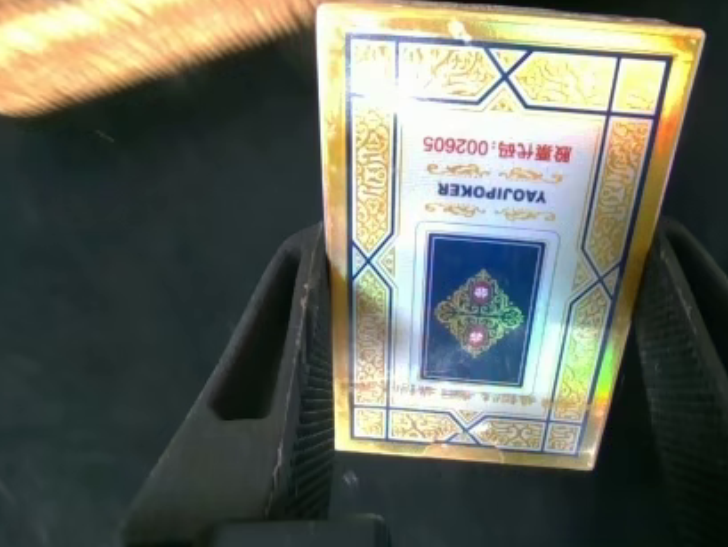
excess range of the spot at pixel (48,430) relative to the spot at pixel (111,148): 3.5 centimeters
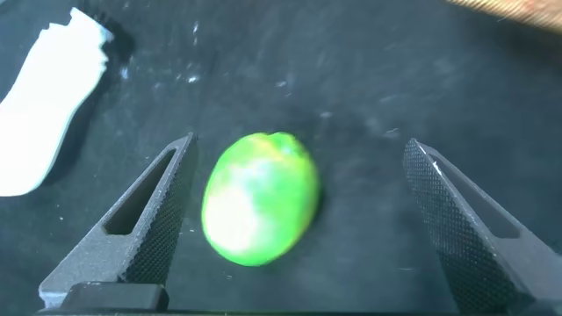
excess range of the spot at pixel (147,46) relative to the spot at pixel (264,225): 6.7 centimeters
